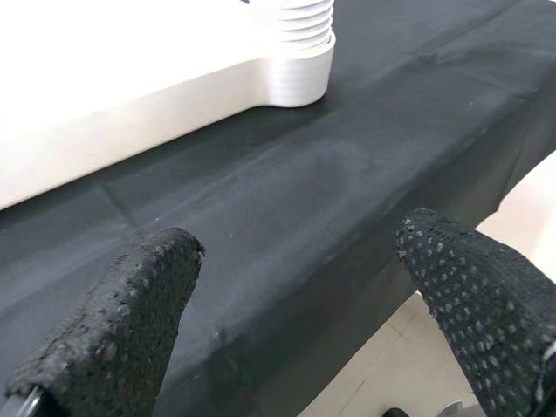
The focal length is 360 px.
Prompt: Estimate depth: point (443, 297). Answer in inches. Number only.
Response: 3.2

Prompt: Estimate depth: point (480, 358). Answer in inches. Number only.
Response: 2.8

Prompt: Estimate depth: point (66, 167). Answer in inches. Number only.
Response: 8.1

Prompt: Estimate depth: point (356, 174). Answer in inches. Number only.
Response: 8.4

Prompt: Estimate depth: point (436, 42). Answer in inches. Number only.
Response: 12.4

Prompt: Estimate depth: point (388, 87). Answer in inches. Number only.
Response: 10.6

